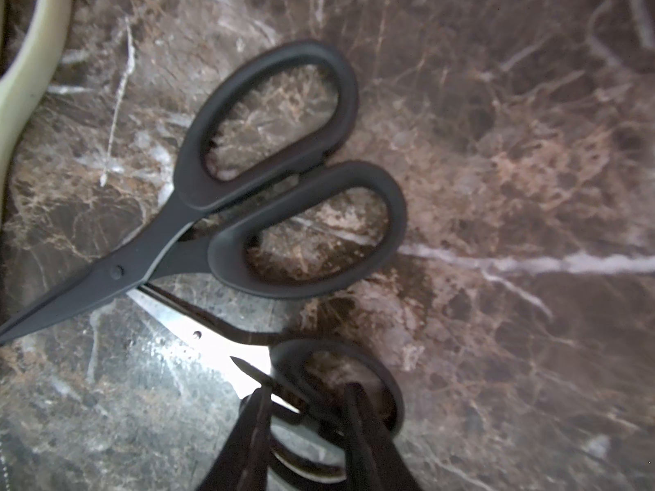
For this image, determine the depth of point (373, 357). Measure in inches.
4.0 inches.

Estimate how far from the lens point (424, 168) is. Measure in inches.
3.6 inches.

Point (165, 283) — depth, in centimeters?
10.1 centimeters.

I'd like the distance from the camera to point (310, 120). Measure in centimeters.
9.1 centimeters.

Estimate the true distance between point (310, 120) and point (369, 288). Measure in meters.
0.057 meters.

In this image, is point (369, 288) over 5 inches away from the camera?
No.

